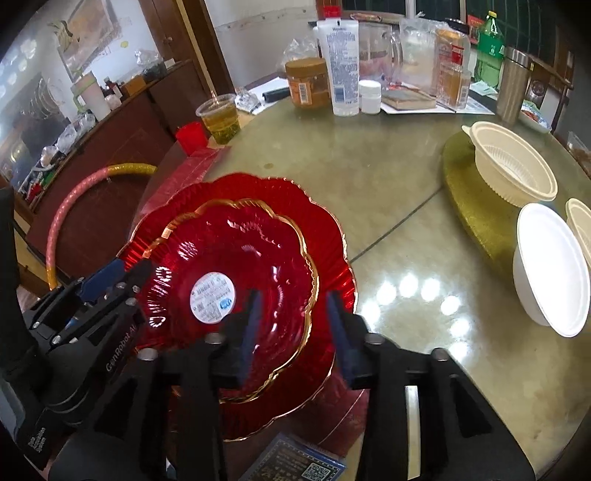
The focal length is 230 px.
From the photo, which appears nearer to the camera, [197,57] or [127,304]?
[127,304]

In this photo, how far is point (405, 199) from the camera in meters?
0.24

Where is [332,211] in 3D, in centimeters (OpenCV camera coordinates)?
(4.4, -3.3, 24.8)

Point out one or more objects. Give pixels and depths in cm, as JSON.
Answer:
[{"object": "smaller red plate", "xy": [236, 259], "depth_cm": 18.9}, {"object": "bench", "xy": [388, 177], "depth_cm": 26.2}, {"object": "larger plate", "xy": [328, 241], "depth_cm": 14.6}]

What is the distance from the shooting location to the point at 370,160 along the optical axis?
28.3cm

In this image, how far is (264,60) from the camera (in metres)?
1.27

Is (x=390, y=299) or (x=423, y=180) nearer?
(x=390, y=299)

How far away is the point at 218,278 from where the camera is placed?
0.18 m

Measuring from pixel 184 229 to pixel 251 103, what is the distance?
36.7cm

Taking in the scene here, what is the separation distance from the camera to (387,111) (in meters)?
0.30

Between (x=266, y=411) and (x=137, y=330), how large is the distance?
79 mm

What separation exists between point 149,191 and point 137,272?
279 millimetres

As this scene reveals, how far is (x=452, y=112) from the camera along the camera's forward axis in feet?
0.98

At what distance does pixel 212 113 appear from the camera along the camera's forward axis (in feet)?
1.05

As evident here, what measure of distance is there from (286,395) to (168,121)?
4.285 feet

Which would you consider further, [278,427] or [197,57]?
[197,57]

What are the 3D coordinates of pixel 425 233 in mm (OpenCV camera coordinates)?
(141, -9, 214)

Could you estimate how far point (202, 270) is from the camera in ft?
0.62
